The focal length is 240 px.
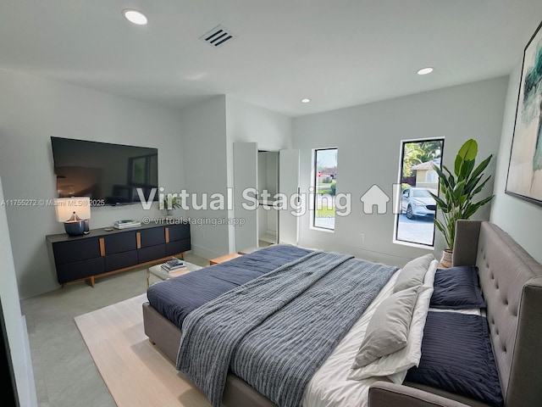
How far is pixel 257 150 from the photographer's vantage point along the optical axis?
3852 millimetres

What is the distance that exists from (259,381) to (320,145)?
4.07 m

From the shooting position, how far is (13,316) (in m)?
1.54

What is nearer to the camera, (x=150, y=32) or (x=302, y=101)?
(x=150, y=32)

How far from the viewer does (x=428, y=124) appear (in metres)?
3.47

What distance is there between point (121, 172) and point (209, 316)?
3133 mm

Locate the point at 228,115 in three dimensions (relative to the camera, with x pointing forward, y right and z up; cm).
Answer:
(372, -67, 137)

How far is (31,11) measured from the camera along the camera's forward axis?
1.80 metres

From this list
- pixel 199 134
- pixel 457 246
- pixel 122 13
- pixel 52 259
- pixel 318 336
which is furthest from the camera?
pixel 199 134

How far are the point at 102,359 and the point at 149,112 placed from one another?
357 cm

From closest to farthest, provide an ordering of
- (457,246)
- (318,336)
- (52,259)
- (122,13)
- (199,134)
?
(318,336)
(122,13)
(457,246)
(52,259)
(199,134)

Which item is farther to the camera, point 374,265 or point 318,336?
point 374,265

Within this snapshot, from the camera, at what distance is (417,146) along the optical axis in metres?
3.71

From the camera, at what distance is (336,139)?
14.3 feet

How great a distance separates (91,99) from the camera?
3.38 m

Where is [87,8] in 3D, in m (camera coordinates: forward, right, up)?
(1.78, -1.37, 1.45)

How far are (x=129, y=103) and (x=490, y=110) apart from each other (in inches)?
201

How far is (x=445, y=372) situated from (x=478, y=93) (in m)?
3.52

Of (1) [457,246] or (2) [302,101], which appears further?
(2) [302,101]

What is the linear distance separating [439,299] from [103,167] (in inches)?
168

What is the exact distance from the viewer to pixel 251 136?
13.8 ft

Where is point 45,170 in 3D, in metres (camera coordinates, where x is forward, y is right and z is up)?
(3.08, -2.93, 0.43)

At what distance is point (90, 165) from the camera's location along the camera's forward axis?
338 centimetres
